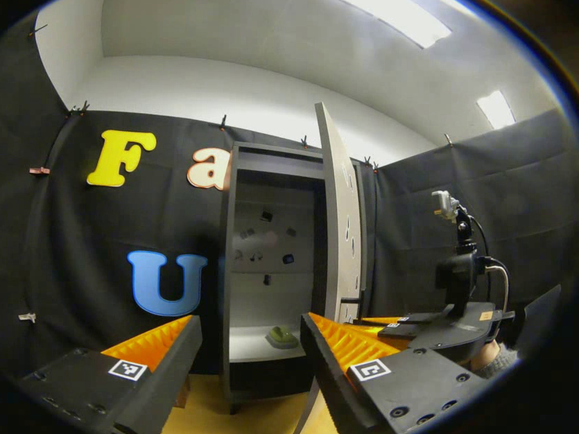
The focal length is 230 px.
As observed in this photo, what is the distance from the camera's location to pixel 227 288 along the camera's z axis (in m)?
0.47

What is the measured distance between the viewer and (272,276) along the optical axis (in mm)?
835

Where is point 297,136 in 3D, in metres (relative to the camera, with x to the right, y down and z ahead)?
(0.081, -0.678, 1.570)

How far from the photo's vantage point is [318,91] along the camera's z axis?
6.350 ft

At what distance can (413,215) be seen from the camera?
1336mm

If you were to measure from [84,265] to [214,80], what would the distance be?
69.80 inches

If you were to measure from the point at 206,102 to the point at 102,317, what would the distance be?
64.87 inches

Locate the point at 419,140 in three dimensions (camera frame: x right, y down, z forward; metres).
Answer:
(1.864, -1.163, 2.555)

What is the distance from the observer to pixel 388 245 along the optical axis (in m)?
1.42

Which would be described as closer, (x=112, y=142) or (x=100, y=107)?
(x=112, y=142)

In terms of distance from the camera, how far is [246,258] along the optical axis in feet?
2.66

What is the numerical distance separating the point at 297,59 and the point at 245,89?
72.8cm

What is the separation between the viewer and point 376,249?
1.47 metres

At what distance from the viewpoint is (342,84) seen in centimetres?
198.5

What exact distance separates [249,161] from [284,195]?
1.059ft

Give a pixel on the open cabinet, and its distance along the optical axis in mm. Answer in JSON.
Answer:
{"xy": [230, 265], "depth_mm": 485}

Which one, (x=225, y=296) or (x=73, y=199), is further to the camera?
(x=73, y=199)

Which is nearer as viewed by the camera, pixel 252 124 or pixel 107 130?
pixel 107 130
